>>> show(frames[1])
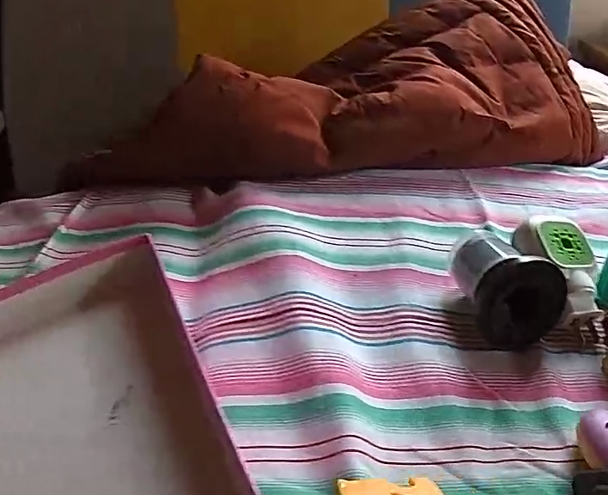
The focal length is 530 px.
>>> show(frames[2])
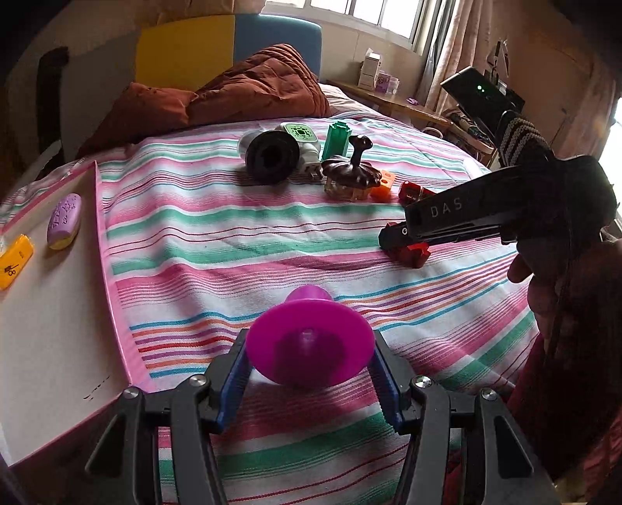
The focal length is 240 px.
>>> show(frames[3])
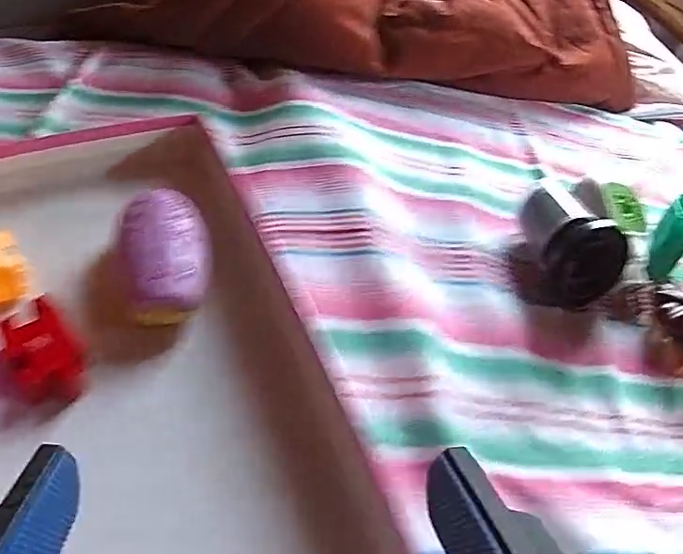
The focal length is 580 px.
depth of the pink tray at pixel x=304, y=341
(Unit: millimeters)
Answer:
Around 229 mm.
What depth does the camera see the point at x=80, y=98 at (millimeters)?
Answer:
Around 359 mm.
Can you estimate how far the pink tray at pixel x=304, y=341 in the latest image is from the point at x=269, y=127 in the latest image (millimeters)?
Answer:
Around 193 mm.
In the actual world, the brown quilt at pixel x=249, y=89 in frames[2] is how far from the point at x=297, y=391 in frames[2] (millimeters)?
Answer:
Around 458 mm.
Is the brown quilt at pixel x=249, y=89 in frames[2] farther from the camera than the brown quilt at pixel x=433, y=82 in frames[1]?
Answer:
No.
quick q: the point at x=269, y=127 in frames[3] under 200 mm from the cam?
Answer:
No.
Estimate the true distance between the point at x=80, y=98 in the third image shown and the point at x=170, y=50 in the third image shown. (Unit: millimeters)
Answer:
Around 98 mm.
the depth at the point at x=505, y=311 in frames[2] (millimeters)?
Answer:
Around 171 mm.
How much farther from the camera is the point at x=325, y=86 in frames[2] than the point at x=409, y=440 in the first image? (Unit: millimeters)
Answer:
354 mm.
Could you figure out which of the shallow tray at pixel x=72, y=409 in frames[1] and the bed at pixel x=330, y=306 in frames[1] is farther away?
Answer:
The bed.
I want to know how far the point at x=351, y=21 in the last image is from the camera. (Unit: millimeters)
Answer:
Around 411 mm.
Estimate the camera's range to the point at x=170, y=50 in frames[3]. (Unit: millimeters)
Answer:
Around 425 mm.
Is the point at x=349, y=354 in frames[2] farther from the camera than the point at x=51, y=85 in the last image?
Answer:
No.
